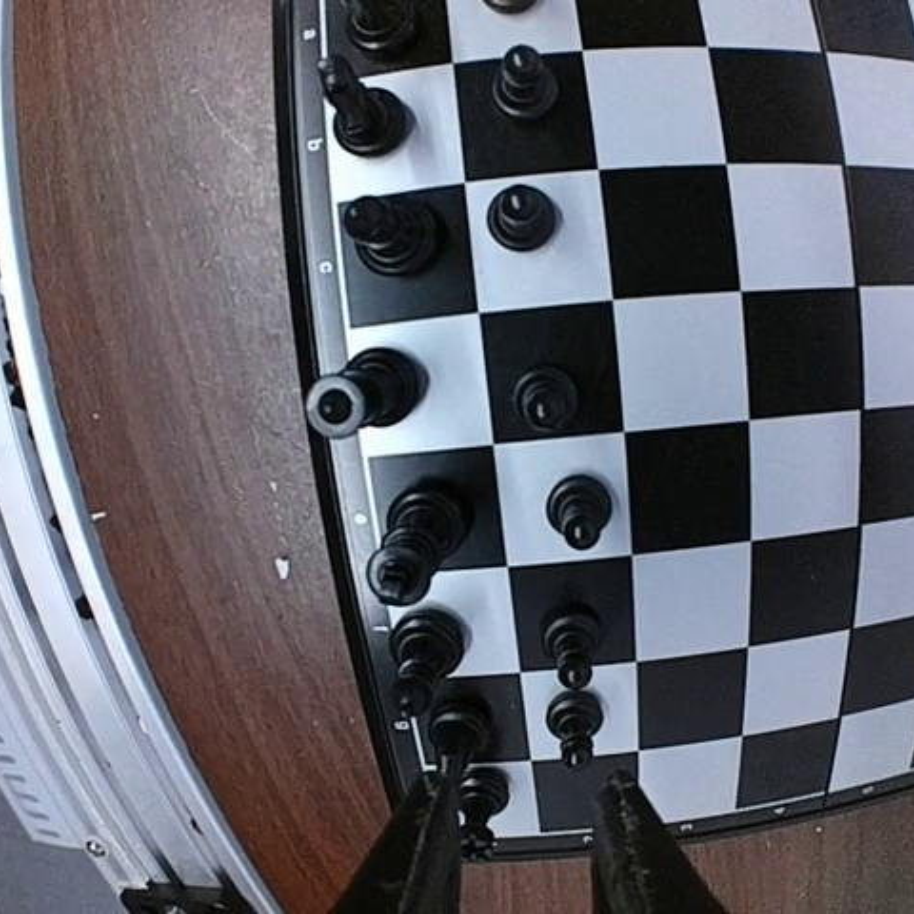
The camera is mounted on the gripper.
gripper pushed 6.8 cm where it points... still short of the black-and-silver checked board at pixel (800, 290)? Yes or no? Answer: yes
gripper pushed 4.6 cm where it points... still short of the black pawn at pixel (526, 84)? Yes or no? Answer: yes
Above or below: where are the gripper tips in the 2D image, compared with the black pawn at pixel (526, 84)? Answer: below
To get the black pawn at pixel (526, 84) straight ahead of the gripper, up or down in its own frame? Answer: up
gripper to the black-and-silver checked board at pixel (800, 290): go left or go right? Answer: right
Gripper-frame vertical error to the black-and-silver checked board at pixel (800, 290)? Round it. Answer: up: 7 cm
